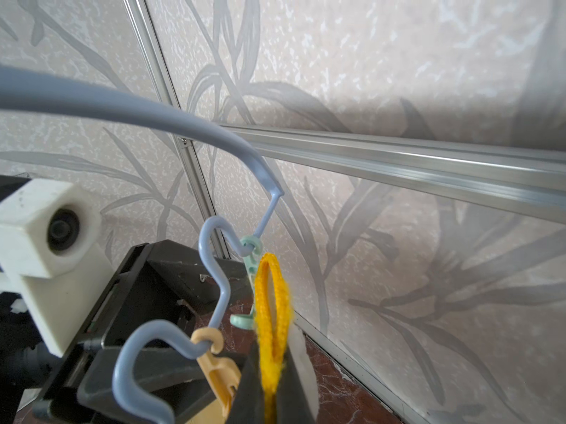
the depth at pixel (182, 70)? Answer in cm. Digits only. 47.2
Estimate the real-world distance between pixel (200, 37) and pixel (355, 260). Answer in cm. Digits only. 41.6
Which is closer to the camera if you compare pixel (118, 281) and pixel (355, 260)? pixel (118, 281)
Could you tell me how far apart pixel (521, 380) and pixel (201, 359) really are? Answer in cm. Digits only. 33.1
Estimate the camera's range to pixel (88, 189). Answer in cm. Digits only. 49.3
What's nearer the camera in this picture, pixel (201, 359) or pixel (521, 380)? pixel (201, 359)
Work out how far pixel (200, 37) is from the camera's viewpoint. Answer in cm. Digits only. 38.7
